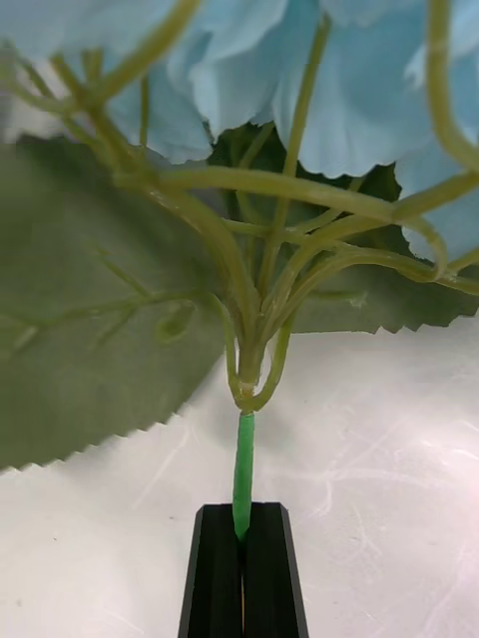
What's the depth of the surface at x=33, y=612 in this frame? The estimated depth of the surface at x=33, y=612 from the camera is 15.4 cm.
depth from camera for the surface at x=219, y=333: The camera's distance to the surface at x=219, y=333 comes out to 10.8 cm.
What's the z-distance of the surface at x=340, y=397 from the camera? The z-distance from the camera to the surface at x=340, y=397 is 10.9 cm.
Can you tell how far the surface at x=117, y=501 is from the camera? In this image, the depth of the surface at x=117, y=501 is roughly 13.2 cm.
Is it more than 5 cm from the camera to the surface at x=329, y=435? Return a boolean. True
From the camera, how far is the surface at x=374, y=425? The surface at x=374, y=425 sits 11.0 cm from the camera.
